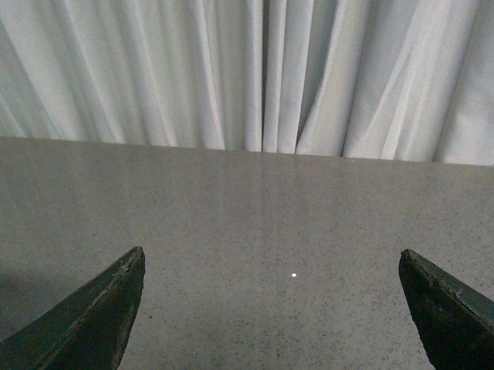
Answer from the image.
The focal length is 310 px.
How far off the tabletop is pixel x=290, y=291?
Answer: 0.0 in
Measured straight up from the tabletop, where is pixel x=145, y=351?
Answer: 0.0 in
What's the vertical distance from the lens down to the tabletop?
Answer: 12.2 in
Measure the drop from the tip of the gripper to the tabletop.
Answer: 9.4 in
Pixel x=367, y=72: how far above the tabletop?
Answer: 7.3 in
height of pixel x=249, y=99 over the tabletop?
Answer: 4.9 in
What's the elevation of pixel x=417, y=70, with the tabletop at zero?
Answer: 7.5 in
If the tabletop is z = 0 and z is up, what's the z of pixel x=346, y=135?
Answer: 1.9 in
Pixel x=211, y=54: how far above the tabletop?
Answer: 8.3 in
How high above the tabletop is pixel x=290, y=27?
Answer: 10.2 in
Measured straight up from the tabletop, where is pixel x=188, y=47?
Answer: 8.8 in
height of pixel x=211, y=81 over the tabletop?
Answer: 6.3 in
